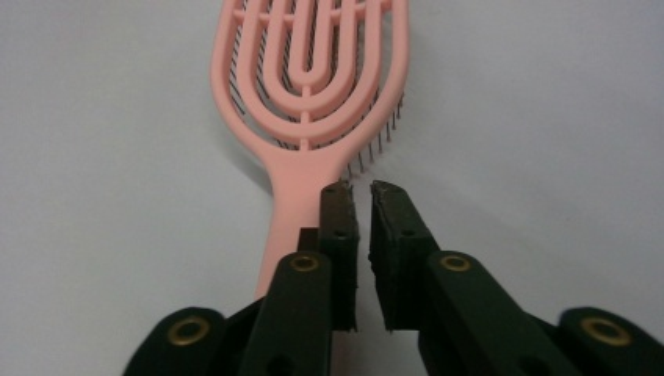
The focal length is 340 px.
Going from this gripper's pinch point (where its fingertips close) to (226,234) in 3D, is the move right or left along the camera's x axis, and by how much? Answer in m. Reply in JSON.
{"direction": "left", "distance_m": 0.050}

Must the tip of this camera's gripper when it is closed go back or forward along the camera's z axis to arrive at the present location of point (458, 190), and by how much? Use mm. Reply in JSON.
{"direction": "forward", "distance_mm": 21}

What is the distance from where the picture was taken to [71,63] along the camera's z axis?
17.3 centimetres

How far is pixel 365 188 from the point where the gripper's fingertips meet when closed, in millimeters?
25

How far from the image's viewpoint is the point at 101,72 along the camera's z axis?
169 mm

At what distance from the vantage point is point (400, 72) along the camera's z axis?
0.101m

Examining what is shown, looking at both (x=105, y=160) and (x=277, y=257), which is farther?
(x=105, y=160)

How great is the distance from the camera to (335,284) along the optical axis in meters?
0.074

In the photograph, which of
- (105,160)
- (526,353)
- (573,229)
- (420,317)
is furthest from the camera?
(105,160)

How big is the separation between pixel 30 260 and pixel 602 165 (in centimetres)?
23.0

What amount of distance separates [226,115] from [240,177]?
0.034 meters

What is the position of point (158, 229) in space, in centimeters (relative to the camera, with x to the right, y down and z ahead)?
(-6.9, 1.7, 13.7)

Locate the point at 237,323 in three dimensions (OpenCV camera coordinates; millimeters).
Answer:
(-17, 24, 60)

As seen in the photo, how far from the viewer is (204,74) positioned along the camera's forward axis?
16.4 cm

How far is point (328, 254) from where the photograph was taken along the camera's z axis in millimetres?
73

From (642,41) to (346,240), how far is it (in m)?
0.175

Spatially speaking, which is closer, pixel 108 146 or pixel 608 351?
pixel 608 351

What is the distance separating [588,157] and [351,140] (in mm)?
101

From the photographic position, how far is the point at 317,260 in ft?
0.227

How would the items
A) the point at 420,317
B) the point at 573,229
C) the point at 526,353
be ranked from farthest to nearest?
the point at 573,229 → the point at 420,317 → the point at 526,353

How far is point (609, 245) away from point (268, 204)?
127 millimetres

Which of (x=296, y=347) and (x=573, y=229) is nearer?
(x=296, y=347)

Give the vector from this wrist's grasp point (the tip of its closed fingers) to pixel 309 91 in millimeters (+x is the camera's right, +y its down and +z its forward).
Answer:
(-17, -42, 12)

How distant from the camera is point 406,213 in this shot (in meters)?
0.082

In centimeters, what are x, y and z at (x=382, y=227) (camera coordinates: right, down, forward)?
(1.2, 1.0, 8.0)

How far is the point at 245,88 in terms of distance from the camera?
12.0 cm

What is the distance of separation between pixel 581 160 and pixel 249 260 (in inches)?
5.34
